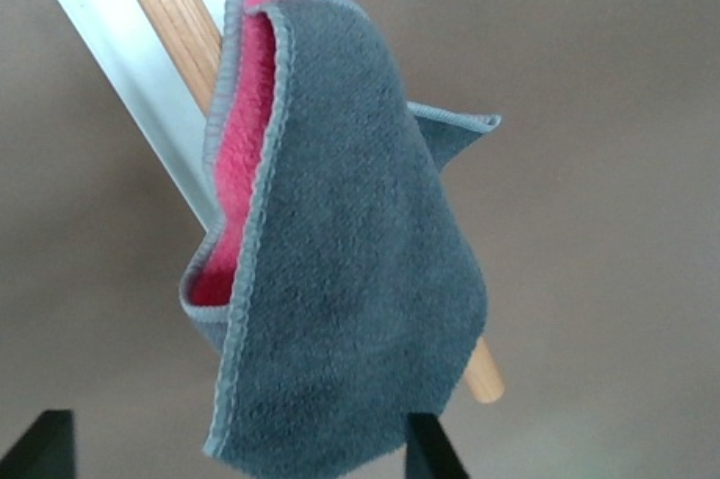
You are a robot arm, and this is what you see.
Along the gripper's pointing direction, the cloth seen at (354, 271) lies ahead of the fingertips by 0.015 meters.
Getting the TCP in line with the cloth takes 0.032 meters right and 0.040 meters up.
